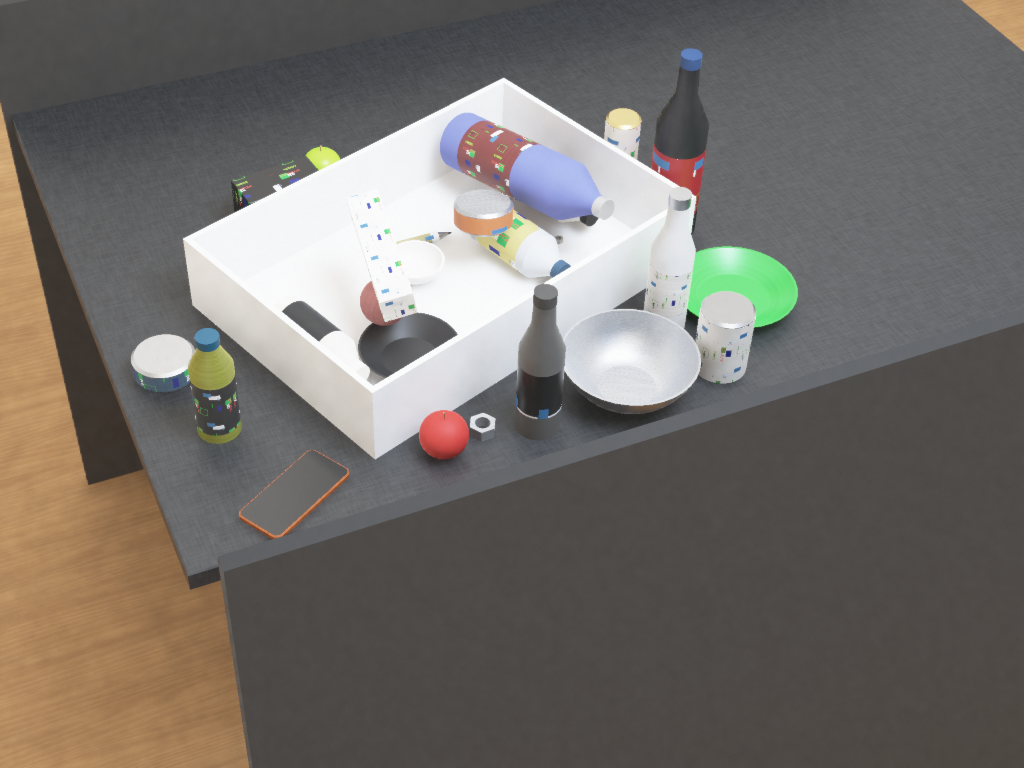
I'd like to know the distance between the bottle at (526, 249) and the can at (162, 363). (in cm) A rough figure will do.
The Euclidean distance from the bottle at (526, 249) to the can at (162, 363) measures 53 cm.
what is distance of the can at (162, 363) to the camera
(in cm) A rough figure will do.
From the viewpoint of this photo, the can at (162, 363) is 210 cm away.
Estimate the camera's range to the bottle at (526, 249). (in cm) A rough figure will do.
The bottle at (526, 249) is at a depth of 226 cm.
